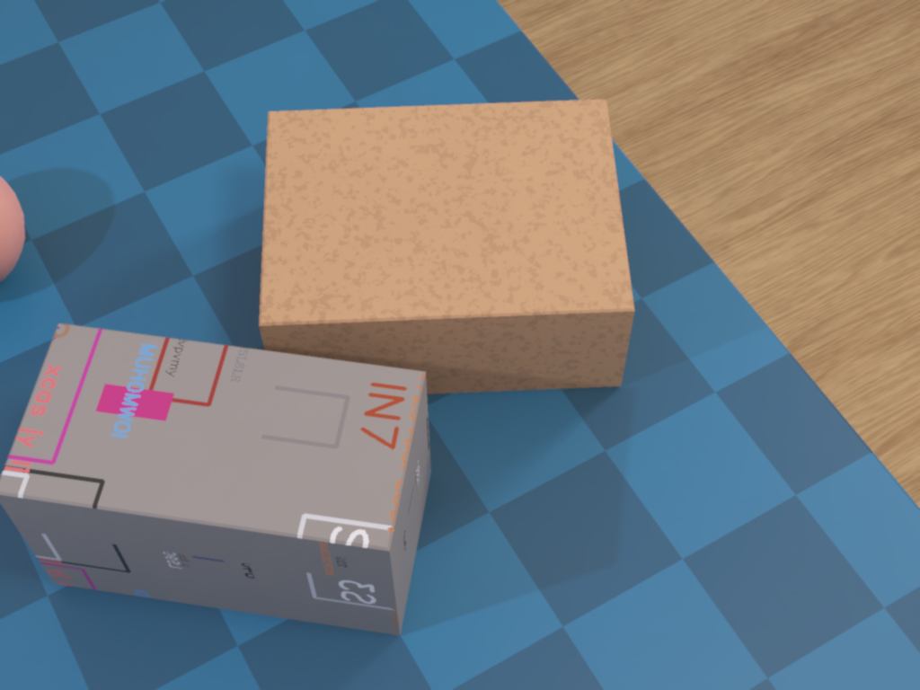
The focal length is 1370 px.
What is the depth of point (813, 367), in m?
1.528
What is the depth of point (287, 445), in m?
0.433
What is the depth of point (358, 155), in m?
0.522
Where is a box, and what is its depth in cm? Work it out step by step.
Position in the image: (224, 476)
Edge pixels: (13, 443), (424, 505)
Span in the image = sqrt((424 - 13)**2 + (505 - 443)**2) = 416 px
Physical span ~ 13.9 cm
Distance = focal length * physical span / span in the image = 1370 * 13.9 / 416 = 45.8 cm
